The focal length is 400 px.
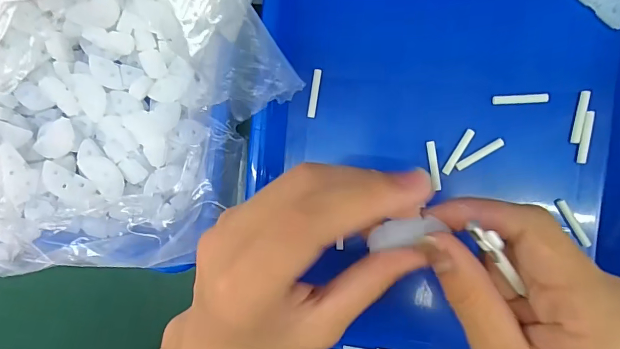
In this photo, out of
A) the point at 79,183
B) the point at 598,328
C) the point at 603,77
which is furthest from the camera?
the point at 79,183

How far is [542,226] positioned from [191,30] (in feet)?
0.581

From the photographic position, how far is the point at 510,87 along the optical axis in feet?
0.872

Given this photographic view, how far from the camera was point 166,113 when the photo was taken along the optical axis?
0.280 meters

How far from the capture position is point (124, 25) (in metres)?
0.272

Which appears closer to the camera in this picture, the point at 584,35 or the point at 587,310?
the point at 587,310

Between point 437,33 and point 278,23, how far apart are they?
0.110m

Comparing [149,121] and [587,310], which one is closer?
[587,310]

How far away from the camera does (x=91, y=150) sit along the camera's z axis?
0.292m

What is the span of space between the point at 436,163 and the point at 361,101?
2.67 inches

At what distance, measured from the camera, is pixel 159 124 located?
280mm

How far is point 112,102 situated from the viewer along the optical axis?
28.8 cm

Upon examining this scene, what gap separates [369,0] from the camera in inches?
10.99

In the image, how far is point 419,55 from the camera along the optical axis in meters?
0.280

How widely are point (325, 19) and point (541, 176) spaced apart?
180 millimetres

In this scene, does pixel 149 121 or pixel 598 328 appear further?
pixel 149 121

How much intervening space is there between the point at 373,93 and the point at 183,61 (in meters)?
0.134

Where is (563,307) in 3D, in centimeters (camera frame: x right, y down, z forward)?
(9.5, 5.0, 15.0)

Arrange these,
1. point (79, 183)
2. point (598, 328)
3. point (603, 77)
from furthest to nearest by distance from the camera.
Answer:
1. point (79, 183)
2. point (603, 77)
3. point (598, 328)

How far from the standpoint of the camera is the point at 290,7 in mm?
271

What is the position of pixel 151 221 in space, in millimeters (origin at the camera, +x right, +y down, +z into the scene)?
(-103, 30, 259)

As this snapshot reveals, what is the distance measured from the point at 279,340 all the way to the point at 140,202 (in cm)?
13.4

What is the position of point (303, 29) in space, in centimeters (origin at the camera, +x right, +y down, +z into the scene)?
(-0.5, -10.0, 27.6)
